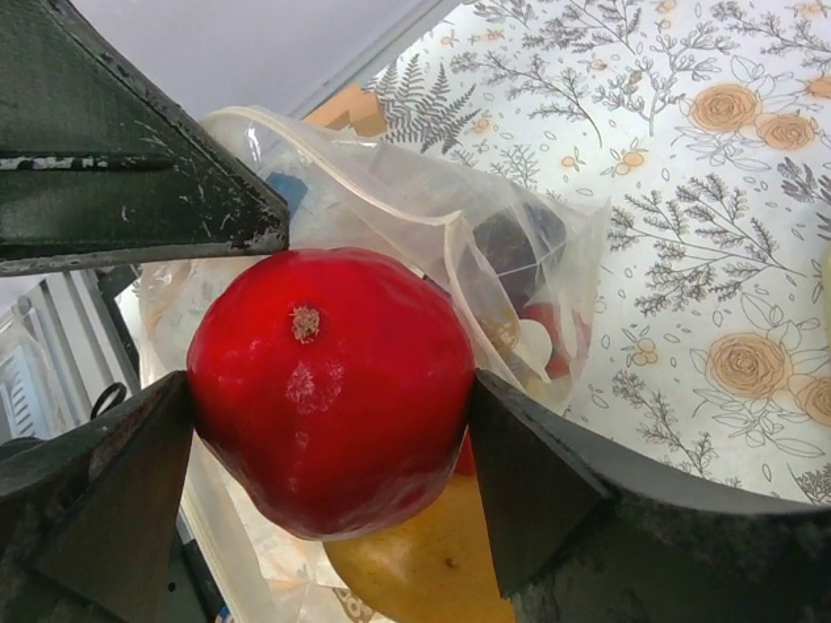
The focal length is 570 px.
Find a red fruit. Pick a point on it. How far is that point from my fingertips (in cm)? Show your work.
Where the fingertips would meet: pixel (329, 384), depth ≈ 14.9 cm
Red fruit: pixel (333, 360), depth ≈ 11.5 cm
Forward = object depth - fingertip depth = 11.5 - 14.9 = -3.4 cm
Right of the fingertips ≈ 0.1 cm
Down from the fingertips ≈ -0.9 cm
Straight-line distance = sqrt(forward^2 + right^2 + down^2) = sqrt((-3.4)^2 + 0.1^2 + (-0.9)^2) = 3.5 cm
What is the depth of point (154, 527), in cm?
11.5
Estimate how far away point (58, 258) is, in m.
0.13
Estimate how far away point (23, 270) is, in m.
0.13
